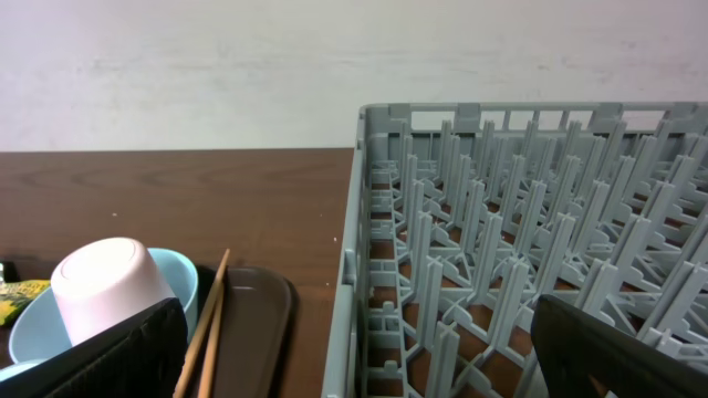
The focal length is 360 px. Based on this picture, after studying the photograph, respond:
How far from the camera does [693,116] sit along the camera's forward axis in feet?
1.434

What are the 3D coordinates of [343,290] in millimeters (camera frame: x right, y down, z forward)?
(-4, 50, 195)

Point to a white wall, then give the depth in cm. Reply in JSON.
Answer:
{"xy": [221, 66], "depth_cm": 55.9}

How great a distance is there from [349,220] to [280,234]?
7.03 inches

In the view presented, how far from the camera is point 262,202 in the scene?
47.2 cm

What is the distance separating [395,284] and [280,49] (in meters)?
0.403

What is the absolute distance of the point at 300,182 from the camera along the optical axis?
0.517 metres

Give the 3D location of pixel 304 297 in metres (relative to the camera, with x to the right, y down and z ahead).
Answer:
(-0.042, 0.091, 0.326)

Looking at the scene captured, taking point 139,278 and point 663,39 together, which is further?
point 663,39

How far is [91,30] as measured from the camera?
0.540 m

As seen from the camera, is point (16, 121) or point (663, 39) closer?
point (663, 39)

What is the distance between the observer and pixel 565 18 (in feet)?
1.649

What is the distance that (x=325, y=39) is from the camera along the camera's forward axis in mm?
532

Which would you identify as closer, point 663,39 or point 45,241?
point 45,241

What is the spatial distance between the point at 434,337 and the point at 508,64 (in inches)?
17.68

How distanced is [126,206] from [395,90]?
1.381ft

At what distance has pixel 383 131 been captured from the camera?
0.509m

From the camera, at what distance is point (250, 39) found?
53.7 centimetres
